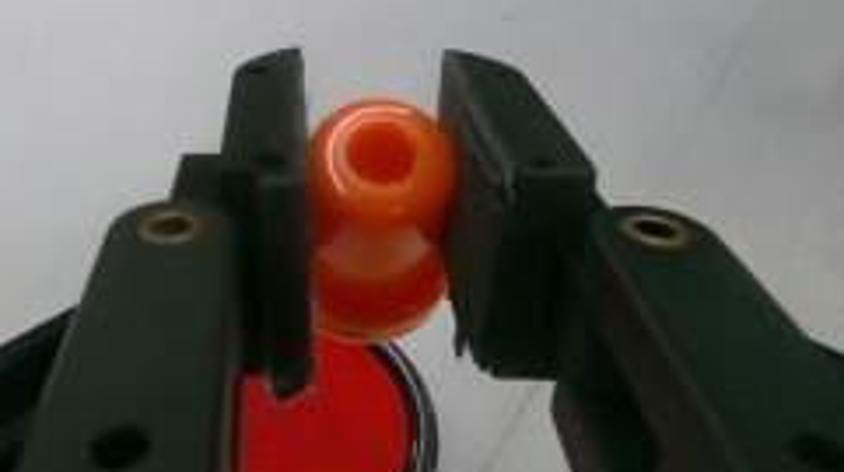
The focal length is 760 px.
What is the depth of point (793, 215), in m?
0.26
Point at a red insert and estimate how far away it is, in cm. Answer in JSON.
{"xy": [327, 442], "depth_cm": 17.4}
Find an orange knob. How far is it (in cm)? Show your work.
Pixel: (383, 169)
Endpoints: (381, 99), (381, 340)
Apparent size = 340 - 99 = 241 px
Real size ~ 3.3 cm
Depth = focal length * real size / apparent size = 760 * 3.3 / 241 = 10.4 cm
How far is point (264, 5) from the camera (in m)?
0.31
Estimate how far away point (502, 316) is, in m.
0.08
